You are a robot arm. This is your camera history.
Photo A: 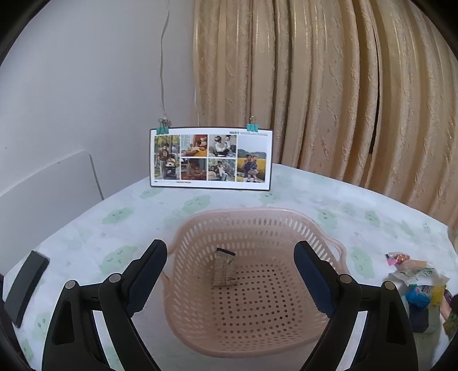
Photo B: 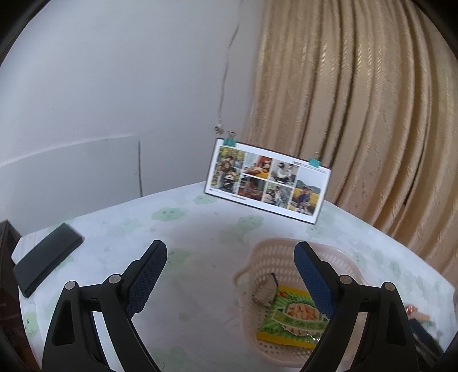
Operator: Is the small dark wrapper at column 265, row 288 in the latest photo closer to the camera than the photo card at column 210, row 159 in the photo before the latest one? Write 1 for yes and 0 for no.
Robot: 1
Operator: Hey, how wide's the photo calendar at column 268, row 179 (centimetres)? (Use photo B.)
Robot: Roughly 14.2 centimetres
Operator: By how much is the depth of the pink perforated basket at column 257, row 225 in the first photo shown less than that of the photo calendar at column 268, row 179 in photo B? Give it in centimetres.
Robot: 18.8 centimetres
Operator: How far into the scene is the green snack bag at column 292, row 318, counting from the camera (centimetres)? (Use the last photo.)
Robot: Roughly 16.8 centimetres
